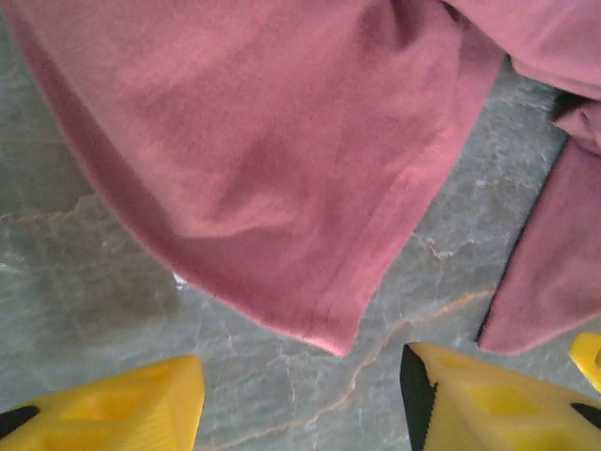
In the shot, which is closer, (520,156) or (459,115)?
(459,115)

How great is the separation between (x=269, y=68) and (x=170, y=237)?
4.7 centimetres

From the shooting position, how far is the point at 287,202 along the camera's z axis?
10.1cm

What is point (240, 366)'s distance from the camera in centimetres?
12.6

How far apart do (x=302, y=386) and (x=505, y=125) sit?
0.126 metres

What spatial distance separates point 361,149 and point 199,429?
0.110 metres

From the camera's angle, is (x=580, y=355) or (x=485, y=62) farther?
(x=580, y=355)

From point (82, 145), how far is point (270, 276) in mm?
60

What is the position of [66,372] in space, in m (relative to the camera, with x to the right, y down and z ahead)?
(-0.063, 0.040, 0.100)

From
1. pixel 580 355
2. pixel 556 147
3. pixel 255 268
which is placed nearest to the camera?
pixel 255 268

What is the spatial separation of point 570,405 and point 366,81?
8.0cm

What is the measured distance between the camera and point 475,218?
15.0cm

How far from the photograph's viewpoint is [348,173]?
0.359 ft

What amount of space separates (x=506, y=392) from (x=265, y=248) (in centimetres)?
6.6

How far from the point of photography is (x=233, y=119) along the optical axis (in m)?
0.076

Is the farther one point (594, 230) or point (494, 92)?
point (594, 230)

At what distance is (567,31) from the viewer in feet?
0.341

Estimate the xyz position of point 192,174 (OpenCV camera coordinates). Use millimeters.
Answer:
(-21, -11, 75)

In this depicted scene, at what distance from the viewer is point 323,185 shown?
0.350ft

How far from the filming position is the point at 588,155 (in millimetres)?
155

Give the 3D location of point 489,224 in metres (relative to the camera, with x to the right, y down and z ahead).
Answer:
(0.082, -0.001, 0.155)

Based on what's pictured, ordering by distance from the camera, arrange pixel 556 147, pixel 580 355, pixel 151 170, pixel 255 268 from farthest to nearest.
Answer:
pixel 580 355
pixel 556 147
pixel 255 268
pixel 151 170

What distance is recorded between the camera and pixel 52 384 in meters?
0.100
